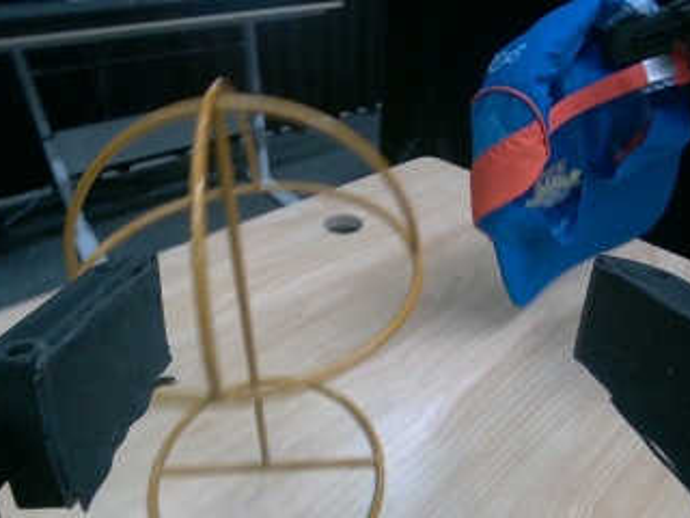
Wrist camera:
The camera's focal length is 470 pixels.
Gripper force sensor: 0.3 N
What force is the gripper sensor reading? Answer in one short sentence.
The gripper force sensor reads 0.3 N.
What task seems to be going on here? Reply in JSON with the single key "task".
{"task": "putting a hat on a stand"}
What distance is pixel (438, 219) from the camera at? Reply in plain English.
The distance between the lens and pixel (438, 219) is 60.8 cm.
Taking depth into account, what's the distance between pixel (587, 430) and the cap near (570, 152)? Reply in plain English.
From pixel (587, 430) to the cap near (570, 152) it is 20.6 cm.
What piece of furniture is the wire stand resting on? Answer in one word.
Table
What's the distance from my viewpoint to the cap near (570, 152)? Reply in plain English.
The cap near (570, 152) lies at roughly 35.1 cm from the camera.
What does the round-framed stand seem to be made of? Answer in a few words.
Gold-coloured metal wire
